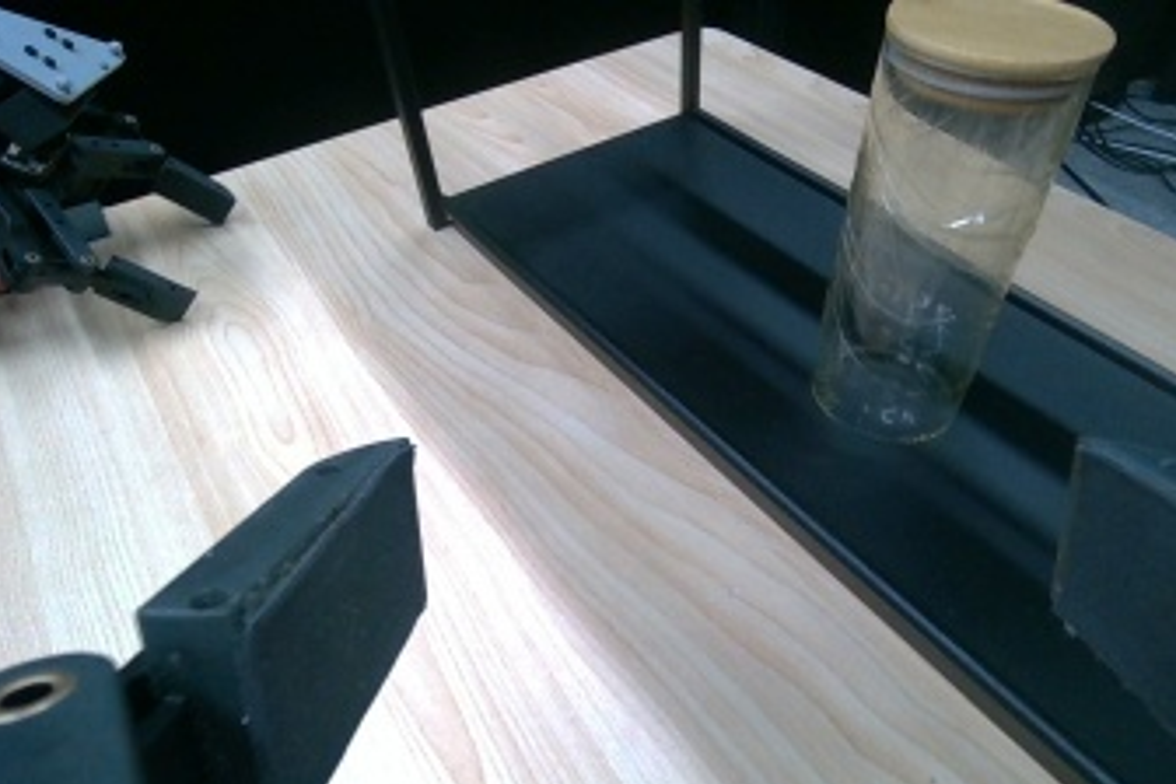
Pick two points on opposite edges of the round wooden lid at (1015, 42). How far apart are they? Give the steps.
Real size ≈ 6.2 cm
Edge pixels: (897, 42), (1111, 42)
Apparent size = 1111 - 897 = 214 px
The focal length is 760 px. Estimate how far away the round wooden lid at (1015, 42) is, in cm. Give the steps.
Distance from the camera = focal length * real size / apparent size = 760 * 6.2 / 214 = 22.0 cm
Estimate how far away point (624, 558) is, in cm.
30.2
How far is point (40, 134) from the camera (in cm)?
35.6
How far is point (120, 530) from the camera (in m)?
0.312
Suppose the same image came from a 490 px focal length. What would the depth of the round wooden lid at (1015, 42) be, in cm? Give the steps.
Distance from the camera = focal length * real size / apparent size = 490 * 6.2 / 214 = 14.2 cm
